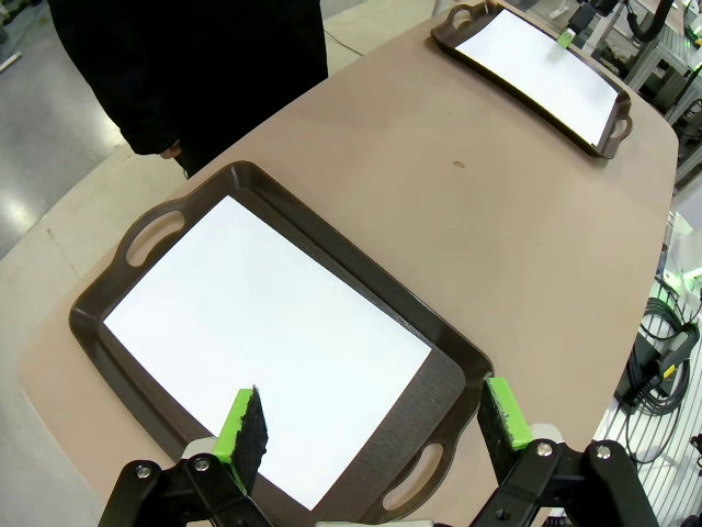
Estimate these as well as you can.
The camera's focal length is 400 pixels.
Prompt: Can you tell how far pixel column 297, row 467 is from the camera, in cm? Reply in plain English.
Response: It's roughly 35.2 centimeters from the lens.

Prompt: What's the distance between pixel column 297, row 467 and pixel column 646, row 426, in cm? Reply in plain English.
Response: Estimated: 63.4 centimeters.

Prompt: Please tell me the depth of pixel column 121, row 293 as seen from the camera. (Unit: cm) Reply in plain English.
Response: Somewhere near 39.5 centimeters.

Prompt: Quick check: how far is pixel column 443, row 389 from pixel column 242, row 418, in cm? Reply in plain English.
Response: Somewhere around 32.4 centimeters.

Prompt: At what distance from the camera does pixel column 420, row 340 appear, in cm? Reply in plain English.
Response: About 41.7 centimeters from the camera.

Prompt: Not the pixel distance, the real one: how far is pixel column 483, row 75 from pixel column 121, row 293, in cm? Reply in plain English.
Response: Just about 64.8 centimeters.

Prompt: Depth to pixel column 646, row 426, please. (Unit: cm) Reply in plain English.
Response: About 54.4 centimeters.

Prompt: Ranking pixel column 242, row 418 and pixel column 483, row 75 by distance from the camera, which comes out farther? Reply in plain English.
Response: I'd go with pixel column 483, row 75.

